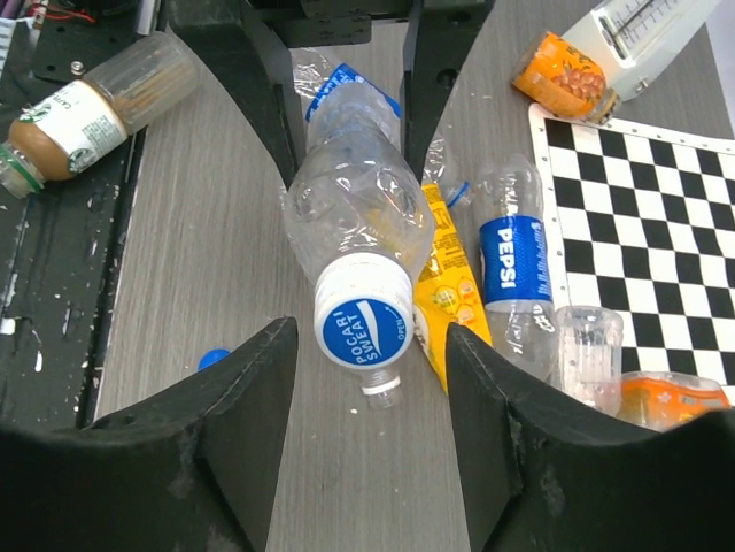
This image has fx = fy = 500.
Distance from the fingertips to the cap near 363,288: 0.7 inches.
To be in line with the bottle near 62,135, the fingertips should slide 8.8 inches left.
The forward offset of the bottle near 62,135 from the gripper's fingertips along the gripper's pointing direction is 8.7 inches.
